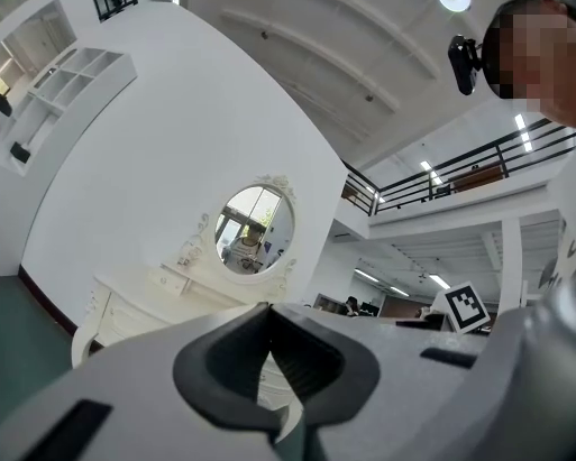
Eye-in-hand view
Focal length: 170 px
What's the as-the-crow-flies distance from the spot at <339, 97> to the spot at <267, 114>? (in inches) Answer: Just about 200.5 inches.
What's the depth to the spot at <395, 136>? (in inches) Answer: Roughly 164.5 inches.
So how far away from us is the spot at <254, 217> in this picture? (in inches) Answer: That's 40.3 inches.
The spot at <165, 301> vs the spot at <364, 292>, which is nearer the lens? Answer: The nearer one is the spot at <165, 301>.
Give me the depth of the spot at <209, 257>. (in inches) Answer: 34.1 inches from the camera.
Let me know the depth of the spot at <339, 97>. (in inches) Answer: It's roughly 176.4 inches from the lens.
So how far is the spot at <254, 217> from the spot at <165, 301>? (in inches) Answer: Around 26.2 inches, point to point.
